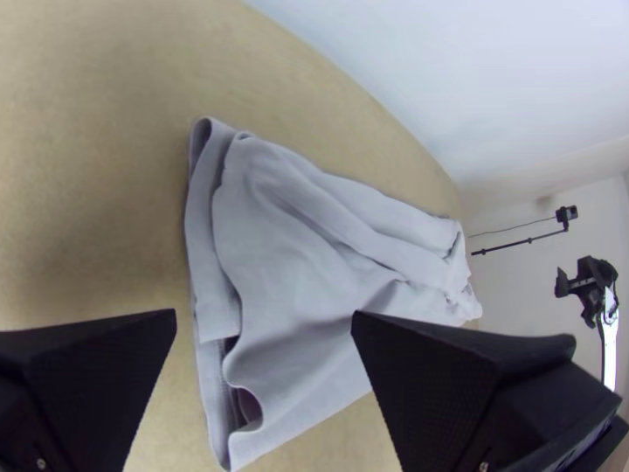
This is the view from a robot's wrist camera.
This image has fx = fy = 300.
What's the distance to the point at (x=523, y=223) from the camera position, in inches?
About 56.7in.
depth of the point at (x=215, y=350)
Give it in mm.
About 141mm.
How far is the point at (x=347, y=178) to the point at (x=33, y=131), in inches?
About 10.3in.
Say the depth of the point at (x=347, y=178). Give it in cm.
About 29.6cm.
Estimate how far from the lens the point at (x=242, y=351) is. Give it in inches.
About 5.6in.
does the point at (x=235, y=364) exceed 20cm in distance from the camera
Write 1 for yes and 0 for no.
0
